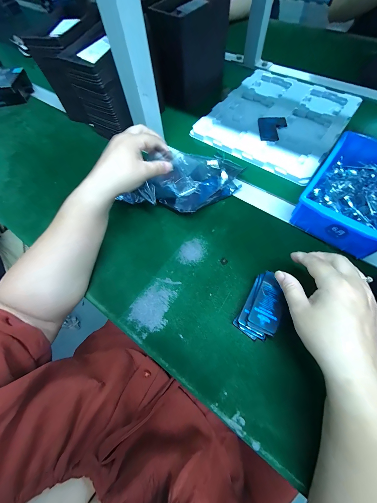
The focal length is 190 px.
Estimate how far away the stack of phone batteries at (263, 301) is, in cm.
26.3
